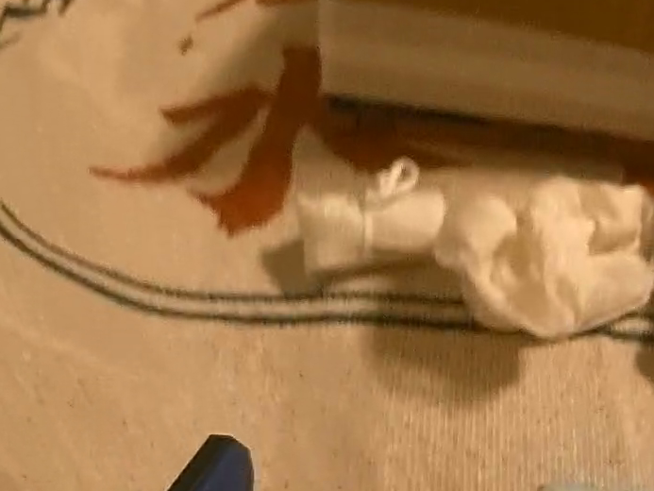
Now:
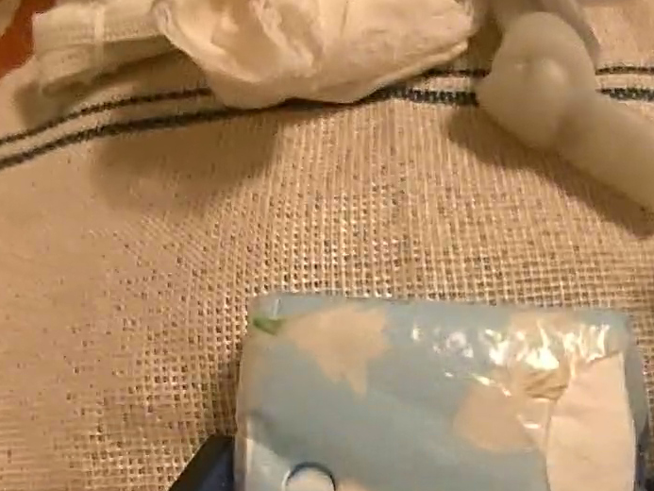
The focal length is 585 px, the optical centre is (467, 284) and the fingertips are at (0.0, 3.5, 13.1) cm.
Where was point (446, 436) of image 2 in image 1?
out of view
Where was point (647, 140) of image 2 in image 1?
out of view
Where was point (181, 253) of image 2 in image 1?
[456, 437]
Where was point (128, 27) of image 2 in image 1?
[393, 238]
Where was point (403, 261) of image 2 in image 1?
[615, 460]
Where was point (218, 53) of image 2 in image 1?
[498, 295]
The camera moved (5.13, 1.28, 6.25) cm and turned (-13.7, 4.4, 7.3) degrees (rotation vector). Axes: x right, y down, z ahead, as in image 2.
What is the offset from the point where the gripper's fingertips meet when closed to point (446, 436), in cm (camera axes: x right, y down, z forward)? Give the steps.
Same point in image 1: out of view, so can't triangulate
Depth by eye ≈ 9.7 cm
Right of the camera = (x - centre x) * depth / focal length = (446 - 467) * 9.7 / 585 = -0.3 cm
Down from the camera = (y - centre y) * depth / focal length = (436 - 284) * 9.7 / 585 = 2.5 cm
From the fingertips = (right, down, depth) - fingertips = (-0.3, 2.5, 9.7) - (0.0, 3.5, 13.1) = (-0.3, -1.0, -3.4) cm
Between the fingers? maybe
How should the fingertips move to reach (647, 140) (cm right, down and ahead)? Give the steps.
Same point in image 1: out of view, so can't triangulate
Depth by eye ≈ 13.7 cm
Right of the camera ≈ 4.5 cm
Down from the camera ≈ -3.6 cm
From the fingertips = (right, down, depth) - fingertips = (4.5, -3.6, 13.7) - (0.0, 3.5, 13.1) = (4.5, -7.1, 0.6) cm
Between the fingers? no
